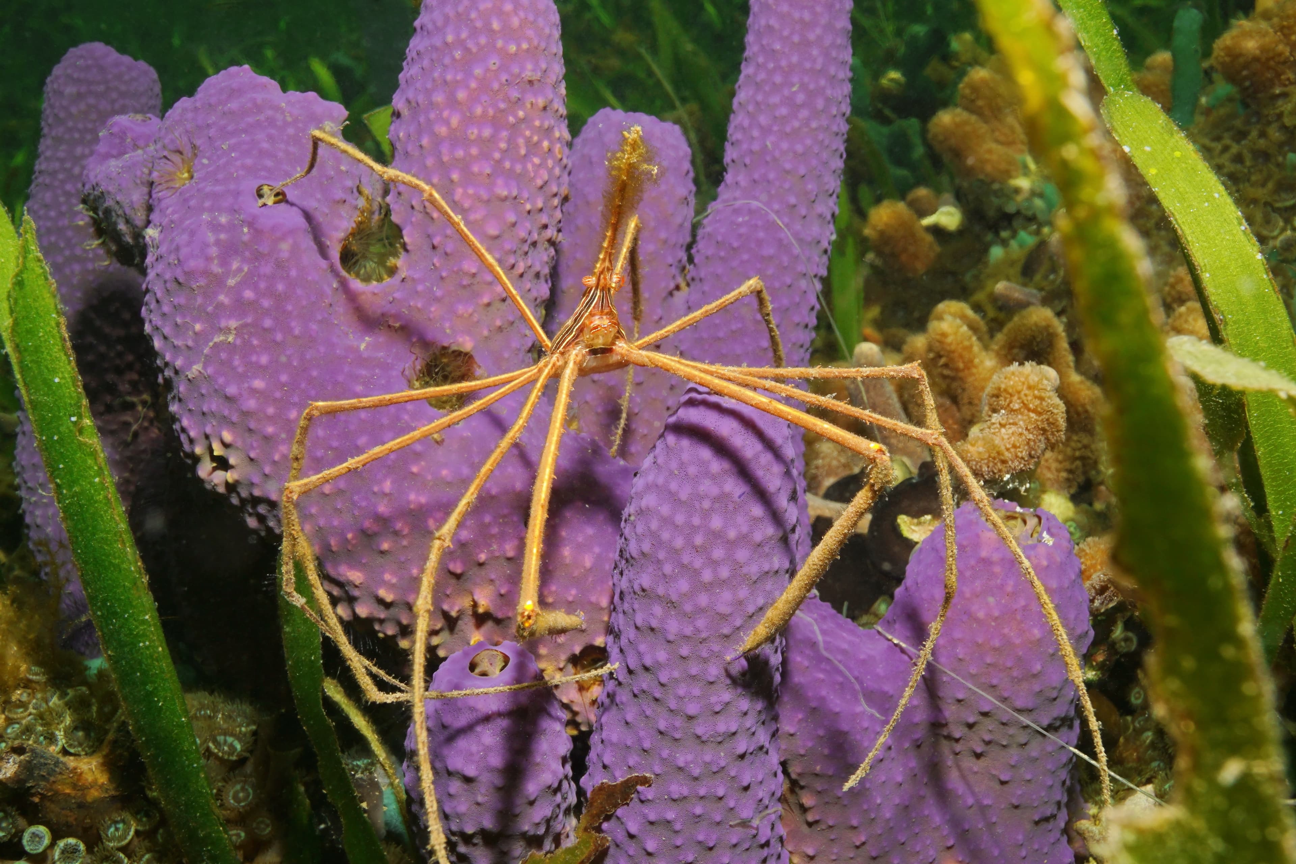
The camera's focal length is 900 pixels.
[request] How far is it from the purple tube sponge at (x=358, y=341) over to the spot at (x=741, y=450) (cm)?
[reply] 7.9
[request] What's the z-distance of the purple tube sponge at (x=358, y=341) from the camera (cm)?
[reply] 16.7
[request] distance from the spot at (x=494, y=696) to the spot at (x=542, y=138) (cm)?
[reply] 10.7
[request] Is the spot at (x=494, y=696) nearer to the camera than the spot at (x=1138, y=348), or the other way round?
[reply] spot at (x=1138, y=348)
[request] Which of the spot at (x=542, y=138) and the spot at (x=741, y=450) is at the front, depth-wise?
[reply] spot at (x=741, y=450)
